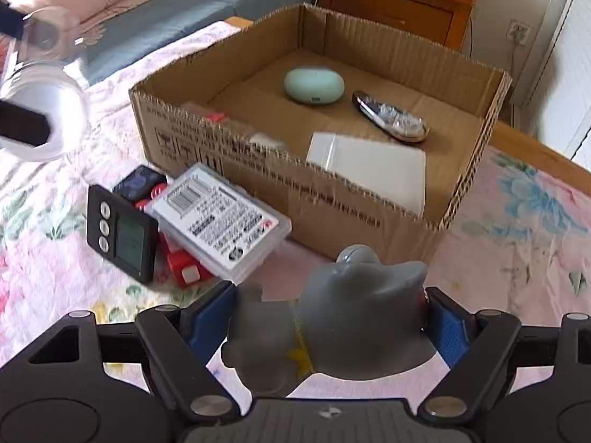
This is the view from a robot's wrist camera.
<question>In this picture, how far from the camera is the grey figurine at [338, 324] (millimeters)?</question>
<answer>roughly 112 mm</answer>
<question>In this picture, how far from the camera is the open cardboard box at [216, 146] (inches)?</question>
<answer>roughly 10.1 in</answer>
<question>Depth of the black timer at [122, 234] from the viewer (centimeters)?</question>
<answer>roughly 24.2 cm</answer>
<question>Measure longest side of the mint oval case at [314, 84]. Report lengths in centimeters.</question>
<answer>roughly 5.9 cm</answer>
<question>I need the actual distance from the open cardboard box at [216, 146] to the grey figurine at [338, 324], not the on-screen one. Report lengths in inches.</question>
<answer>roughly 7.1 in</answer>
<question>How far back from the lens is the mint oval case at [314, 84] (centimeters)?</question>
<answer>roughly 36.9 cm</answer>
